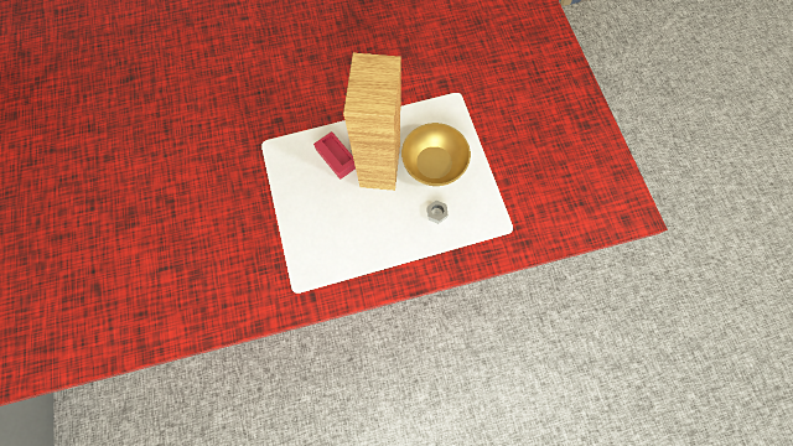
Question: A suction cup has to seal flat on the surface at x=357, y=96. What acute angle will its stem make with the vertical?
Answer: Approx. 0 degrees.

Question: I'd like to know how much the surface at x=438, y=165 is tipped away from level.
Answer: Approx. 0 degrees.

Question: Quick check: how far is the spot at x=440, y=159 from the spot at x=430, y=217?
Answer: Approx. 0.11 m.

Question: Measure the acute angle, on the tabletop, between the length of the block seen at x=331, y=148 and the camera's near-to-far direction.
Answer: Approx. 38 degrees.

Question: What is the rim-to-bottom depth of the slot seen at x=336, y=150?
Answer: Approx. 0.01 m.

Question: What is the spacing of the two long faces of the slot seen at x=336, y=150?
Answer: Approx. 0.02 m.

